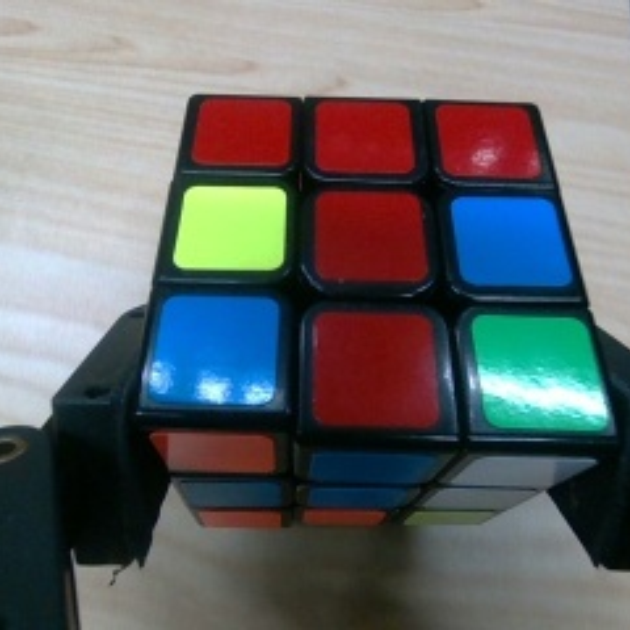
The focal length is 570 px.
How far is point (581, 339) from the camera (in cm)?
6.8
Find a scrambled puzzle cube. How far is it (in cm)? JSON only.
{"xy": [374, 387], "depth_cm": 6.5}
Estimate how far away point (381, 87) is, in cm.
20.2
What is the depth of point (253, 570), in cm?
12.3
